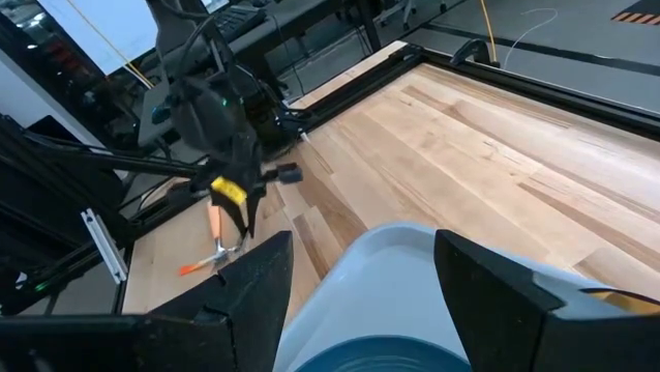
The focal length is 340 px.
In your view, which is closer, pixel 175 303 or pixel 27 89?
pixel 175 303

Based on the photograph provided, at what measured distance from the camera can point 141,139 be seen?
98.9 centimetres

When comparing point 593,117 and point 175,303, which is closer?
point 175,303

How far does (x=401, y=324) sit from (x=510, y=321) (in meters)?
0.30

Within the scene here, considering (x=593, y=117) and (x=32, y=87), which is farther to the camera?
(x=32, y=87)

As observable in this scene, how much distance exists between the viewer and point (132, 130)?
329.4 centimetres

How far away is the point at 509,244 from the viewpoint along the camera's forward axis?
1.180 ft

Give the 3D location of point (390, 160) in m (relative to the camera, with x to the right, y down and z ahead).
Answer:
(0.099, -0.042, 0.548)

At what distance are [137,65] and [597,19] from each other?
360.7 cm

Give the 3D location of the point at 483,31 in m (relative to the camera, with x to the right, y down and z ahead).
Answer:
(1.241, -1.245, 2.670)

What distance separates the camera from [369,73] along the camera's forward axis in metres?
0.78

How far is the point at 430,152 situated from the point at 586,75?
74.95 inches

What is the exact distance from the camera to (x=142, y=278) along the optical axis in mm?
596

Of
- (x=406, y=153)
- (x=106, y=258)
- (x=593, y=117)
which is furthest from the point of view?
(x=106, y=258)

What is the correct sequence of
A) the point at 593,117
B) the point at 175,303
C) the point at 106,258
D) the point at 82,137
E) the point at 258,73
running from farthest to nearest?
the point at 82,137, the point at 258,73, the point at 106,258, the point at 593,117, the point at 175,303

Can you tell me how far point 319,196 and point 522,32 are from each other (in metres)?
2.63

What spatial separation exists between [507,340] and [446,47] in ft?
10.08

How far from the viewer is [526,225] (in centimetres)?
36.6

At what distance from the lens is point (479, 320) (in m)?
0.08

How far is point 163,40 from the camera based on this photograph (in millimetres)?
414

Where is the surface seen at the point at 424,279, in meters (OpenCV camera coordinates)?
(0.105, 0.103, 0.369)

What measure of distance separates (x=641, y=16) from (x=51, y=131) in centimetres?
430.7

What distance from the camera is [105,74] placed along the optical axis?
9.804 feet
